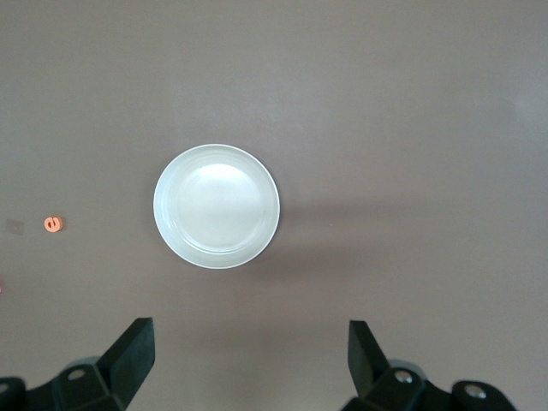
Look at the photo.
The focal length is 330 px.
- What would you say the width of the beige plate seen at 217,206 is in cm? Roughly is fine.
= 20
